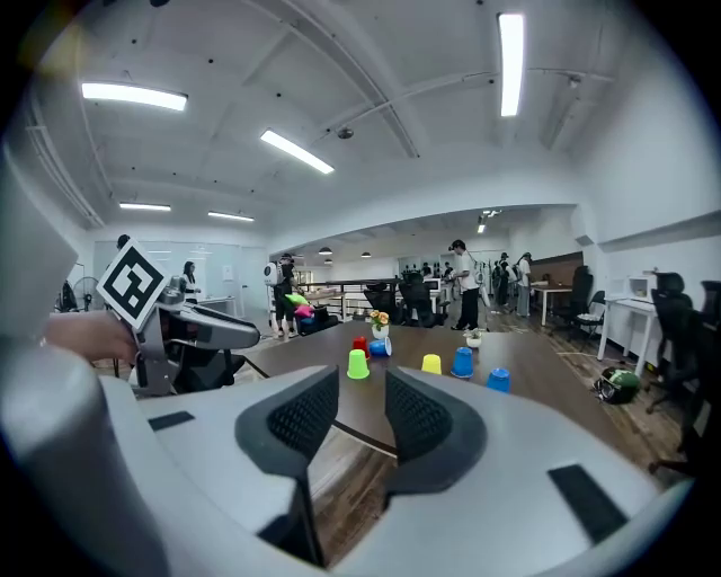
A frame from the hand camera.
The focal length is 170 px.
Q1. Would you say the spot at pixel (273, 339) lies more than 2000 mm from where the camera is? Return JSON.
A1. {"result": true}

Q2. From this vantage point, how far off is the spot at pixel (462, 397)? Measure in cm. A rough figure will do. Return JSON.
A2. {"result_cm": 6}

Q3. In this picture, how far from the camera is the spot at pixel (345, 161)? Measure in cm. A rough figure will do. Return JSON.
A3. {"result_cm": 313}

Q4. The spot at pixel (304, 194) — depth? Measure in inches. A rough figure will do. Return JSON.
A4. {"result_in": 163}

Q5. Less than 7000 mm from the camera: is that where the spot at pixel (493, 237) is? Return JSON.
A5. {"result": true}

